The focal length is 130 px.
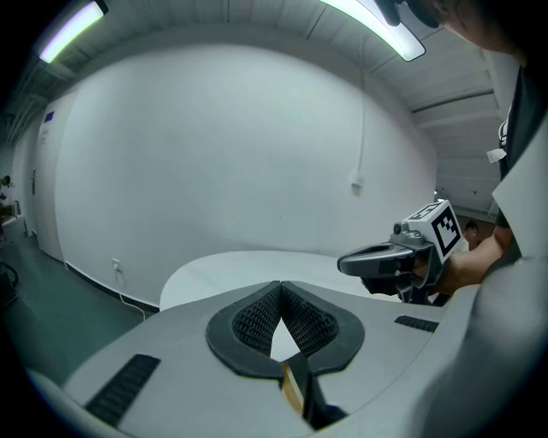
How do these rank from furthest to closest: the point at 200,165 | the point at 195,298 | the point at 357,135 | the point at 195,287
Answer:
the point at 357,135, the point at 200,165, the point at 195,287, the point at 195,298

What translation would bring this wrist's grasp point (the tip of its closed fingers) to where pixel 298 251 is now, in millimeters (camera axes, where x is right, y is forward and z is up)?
(147, 773, -182)

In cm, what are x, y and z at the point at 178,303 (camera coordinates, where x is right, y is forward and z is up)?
(-28.6, 28.5, -24.9)

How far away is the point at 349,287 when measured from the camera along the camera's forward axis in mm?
538

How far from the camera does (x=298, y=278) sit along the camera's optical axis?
1.854 feet

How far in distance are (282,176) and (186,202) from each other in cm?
60.2

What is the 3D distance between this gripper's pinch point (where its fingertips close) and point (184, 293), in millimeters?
417

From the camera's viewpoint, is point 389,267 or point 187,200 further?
point 187,200

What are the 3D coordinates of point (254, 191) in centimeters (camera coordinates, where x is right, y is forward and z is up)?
(-12.7, 74.9, 16.1)

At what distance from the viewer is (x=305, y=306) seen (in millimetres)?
70

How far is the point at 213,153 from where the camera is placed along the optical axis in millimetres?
659

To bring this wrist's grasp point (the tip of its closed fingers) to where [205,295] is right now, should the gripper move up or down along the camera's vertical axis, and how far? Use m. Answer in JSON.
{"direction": "down", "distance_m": 0.197}

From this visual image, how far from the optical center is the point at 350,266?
0.512ft

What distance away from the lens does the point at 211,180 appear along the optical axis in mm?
685

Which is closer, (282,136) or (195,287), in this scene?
(195,287)

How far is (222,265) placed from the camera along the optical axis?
544 mm

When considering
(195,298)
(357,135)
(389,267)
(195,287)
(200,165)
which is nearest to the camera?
(389,267)

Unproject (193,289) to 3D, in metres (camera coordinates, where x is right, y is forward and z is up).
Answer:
(-0.279, 0.359, -0.239)

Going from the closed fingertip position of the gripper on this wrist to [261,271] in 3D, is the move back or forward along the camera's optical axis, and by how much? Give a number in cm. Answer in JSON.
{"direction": "forward", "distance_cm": 45.9}

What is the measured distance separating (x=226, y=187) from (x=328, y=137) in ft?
2.474

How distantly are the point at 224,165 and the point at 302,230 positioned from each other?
63.6 cm

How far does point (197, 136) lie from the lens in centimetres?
61.6

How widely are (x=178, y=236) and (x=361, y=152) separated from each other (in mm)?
1434

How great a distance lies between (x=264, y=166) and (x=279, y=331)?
766 mm

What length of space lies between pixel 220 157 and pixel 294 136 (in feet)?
1.552

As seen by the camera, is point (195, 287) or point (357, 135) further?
point (357, 135)

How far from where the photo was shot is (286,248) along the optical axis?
0.858m
